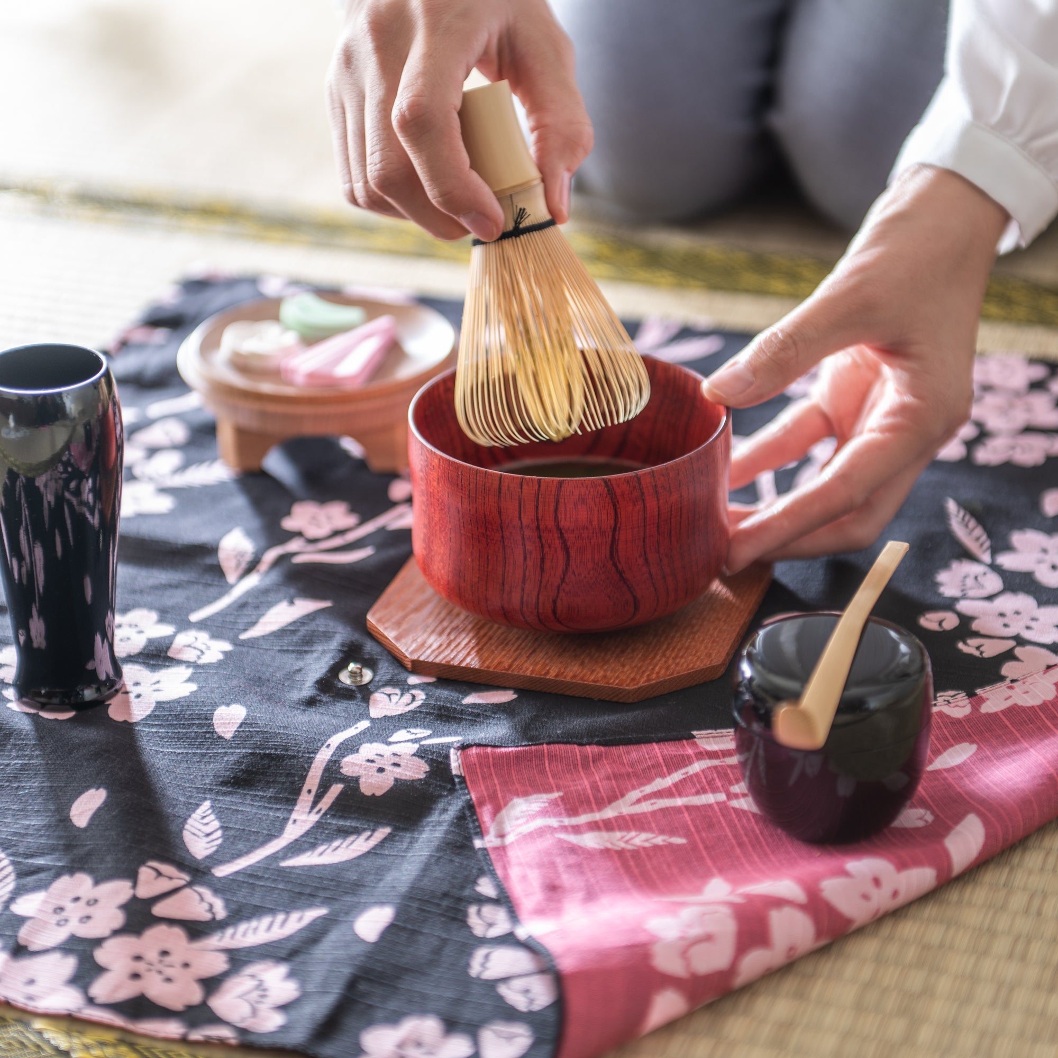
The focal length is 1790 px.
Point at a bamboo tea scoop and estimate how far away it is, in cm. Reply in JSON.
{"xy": [835, 661], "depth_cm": 55.5}
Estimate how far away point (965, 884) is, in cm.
59.8
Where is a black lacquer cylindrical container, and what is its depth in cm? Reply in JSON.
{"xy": [855, 736], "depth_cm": 55.4}
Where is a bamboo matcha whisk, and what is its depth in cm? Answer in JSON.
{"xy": [534, 309], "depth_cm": 64.9}
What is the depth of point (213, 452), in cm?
84.9
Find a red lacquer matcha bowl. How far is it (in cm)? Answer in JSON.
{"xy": [573, 516], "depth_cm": 62.5}
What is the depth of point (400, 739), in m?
0.647
